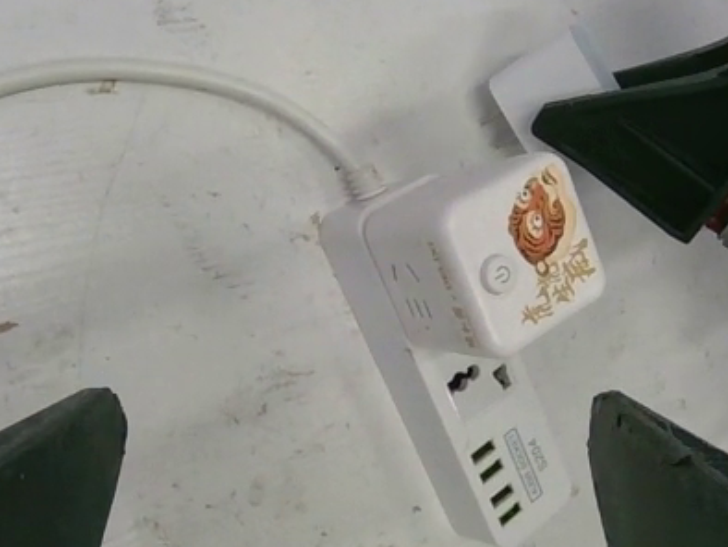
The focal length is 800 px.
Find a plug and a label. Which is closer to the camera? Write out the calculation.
Plug: pixel (451, 313), depth: about 27.1 cm
Label: pixel (529, 457), depth: about 34.3 cm
Compare the depths: 27.1 < 34.3
Closer to the camera: plug
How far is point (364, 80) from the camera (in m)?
0.338
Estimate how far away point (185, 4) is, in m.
0.298
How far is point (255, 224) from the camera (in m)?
0.313
